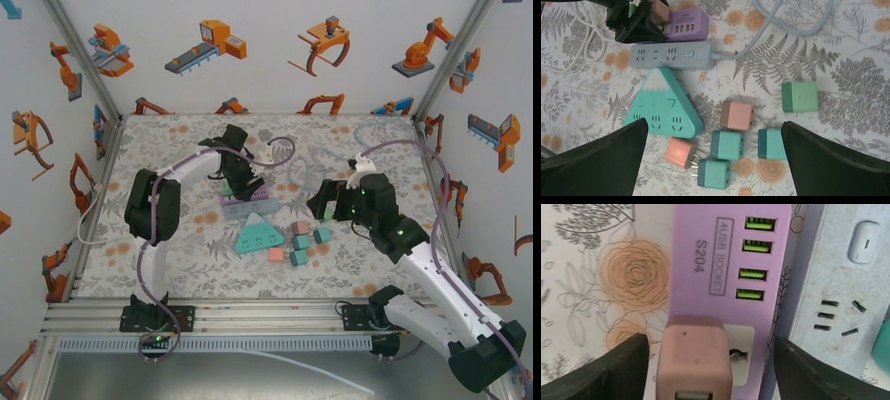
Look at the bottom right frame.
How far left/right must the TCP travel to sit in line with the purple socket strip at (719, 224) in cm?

Right: 0.3 centimetres

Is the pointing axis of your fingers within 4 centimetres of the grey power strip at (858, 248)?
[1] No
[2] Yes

1

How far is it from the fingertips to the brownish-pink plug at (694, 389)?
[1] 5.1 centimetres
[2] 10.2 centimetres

1

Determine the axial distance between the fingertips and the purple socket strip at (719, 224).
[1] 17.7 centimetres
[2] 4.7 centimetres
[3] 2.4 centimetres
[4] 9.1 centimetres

3

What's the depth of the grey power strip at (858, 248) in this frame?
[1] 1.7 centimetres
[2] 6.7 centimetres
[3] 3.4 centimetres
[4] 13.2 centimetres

4

